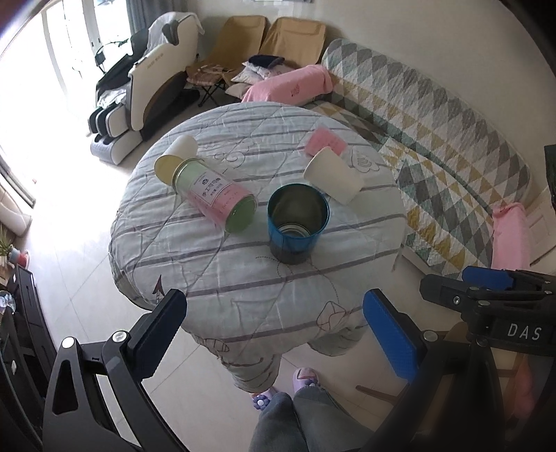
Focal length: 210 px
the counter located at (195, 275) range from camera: 0.291m
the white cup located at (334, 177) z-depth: 0.329m
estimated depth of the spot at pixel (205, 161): 0.405m
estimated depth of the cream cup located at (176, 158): 0.322m
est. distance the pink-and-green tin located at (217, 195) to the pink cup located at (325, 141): 0.226m
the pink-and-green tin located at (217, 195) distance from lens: 0.286m
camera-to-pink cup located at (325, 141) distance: 0.370m
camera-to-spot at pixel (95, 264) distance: 1.009m
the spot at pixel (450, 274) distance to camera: 0.766m
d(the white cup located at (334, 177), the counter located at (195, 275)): 0.262m
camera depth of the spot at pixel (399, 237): 0.344m
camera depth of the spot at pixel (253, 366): 0.291m
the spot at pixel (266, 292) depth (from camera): 0.284m
